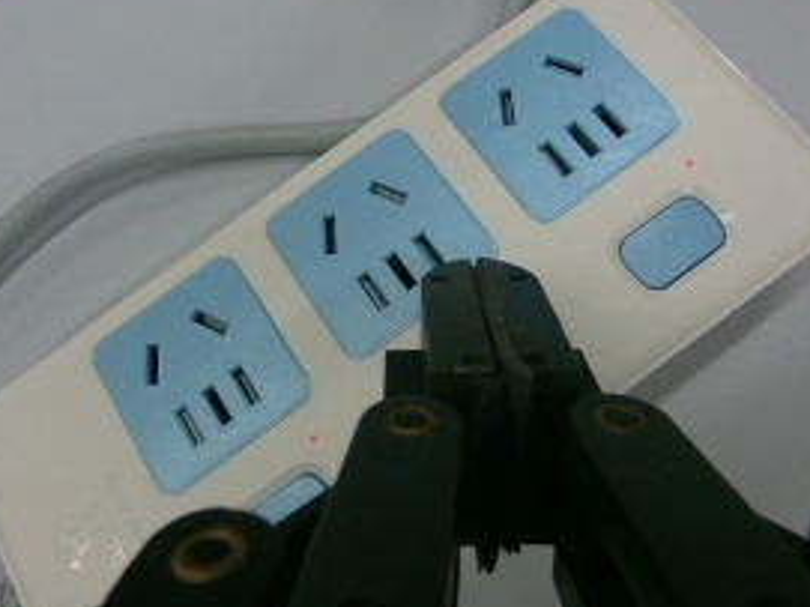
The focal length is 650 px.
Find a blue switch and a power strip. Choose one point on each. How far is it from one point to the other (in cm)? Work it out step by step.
Blue switch: at (679, 237), depth ≈ 11.5 cm
Power strip: at (590, 156), depth ≈ 12.1 cm
Offset across the image ≈ 2.1 cm
Depth offset = 12.1 − 11.5 = 0.6 cm
Distance = √(offset across the image² + depth offset²) = √(2.1² + 0.6²) = 2.2 cm
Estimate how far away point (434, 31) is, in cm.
16.7
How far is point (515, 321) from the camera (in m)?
0.084
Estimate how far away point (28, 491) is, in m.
0.122
